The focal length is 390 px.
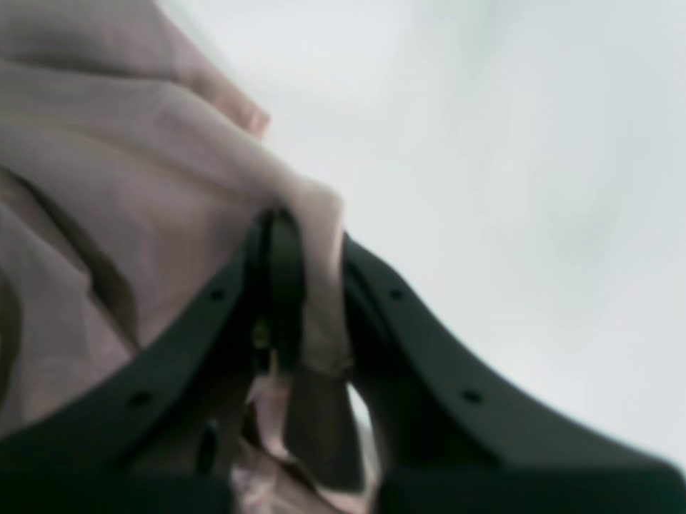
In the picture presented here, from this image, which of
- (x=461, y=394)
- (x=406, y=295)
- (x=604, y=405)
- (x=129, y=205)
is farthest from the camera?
(x=604, y=405)

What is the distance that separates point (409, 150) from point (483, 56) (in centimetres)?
6.9

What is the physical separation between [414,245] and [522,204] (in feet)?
0.201

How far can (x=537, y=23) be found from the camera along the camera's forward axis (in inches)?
9.05

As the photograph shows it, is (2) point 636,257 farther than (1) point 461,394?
Yes

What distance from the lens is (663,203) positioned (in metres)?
0.219

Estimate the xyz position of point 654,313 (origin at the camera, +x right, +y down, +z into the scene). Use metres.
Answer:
(0.158, 0.029, 0.213)

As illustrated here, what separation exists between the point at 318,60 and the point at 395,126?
0.058 meters

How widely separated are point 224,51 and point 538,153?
183 mm

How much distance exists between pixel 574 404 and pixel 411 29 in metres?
0.218

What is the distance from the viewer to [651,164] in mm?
222

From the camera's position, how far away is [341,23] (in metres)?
0.222

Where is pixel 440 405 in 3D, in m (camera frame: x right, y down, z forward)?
(0.014, 0.022, 0.059)

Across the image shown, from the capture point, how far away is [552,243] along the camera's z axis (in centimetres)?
21.5

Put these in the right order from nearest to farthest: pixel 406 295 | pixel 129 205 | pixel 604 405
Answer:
pixel 406 295, pixel 129 205, pixel 604 405

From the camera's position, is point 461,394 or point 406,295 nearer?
point 461,394

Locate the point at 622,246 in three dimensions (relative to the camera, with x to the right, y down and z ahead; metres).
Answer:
(0.144, -0.005, 0.216)

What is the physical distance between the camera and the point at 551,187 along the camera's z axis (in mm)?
219

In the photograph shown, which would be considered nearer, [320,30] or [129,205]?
[129,205]

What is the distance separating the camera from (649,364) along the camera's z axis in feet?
0.693

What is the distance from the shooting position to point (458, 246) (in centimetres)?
21.5

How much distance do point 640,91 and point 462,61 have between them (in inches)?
3.86

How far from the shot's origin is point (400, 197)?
0.217m
